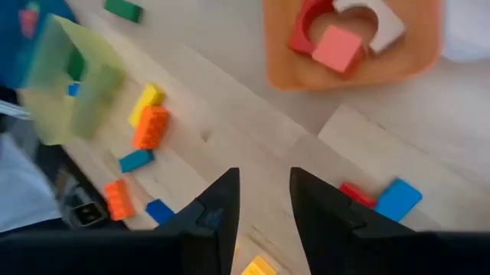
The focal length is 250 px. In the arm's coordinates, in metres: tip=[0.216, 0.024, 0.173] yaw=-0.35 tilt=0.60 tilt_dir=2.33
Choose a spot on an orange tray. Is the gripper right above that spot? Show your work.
Orange tray: pixel (295, 72)
Going straight down, the gripper lands at: (345, 140)
Error right in the image ~ -0.052 m
Error up in the image ~ 0.072 m
Image right, in the arm's axes = (cos(yaw), sin(yaw)) = (cos(-0.35), sin(-0.35)) = (0.939, -0.343)
Image up, in the arm's axes = (-sin(yaw), cos(yaw)) = (0.343, 0.939)
Move = error right * image right + error up * image up = -0.052 * (0.939, -0.343) + 0.072 * (0.343, 0.939) = (-0.024, 0.085) m
Goal = tip + move = (0.216, 0.024) + (-0.024, 0.085) = (0.192, 0.109) m
Length of the move = sqrt((-0.024)**2 + 0.085**2) = 0.088 m
Lined up (within 0.02 m)? 0.088 >= 0.02, so no
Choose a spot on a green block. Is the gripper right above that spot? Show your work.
Green block: pixel (128, 11)
Going straight down, the gripper lands at: (345, 140)
Error right in the image ~ -0.309 m
Error up in the image ~ 0.181 m
Image right, in the arm's axes = (cos(yaw), sin(yaw)) = (cos(-0.35), sin(-0.35)) = (0.939, -0.343)
Image up, in the arm's axes = (-sin(yaw), cos(yaw)) = (0.343, 0.939)
Move = error right * image right + error up * image up = -0.309 * (0.939, -0.343) + 0.181 * (0.343, 0.939) = (-0.228, 0.276) m
Goal = tip + move = (0.216, 0.024) + (-0.228, 0.276) = (-0.012, 0.300) m
Length of the move = sqrt((-0.228)**2 + 0.276**2) = 0.358 m
Lined up (within 0.02 m)? 0.358 >= 0.02, so no
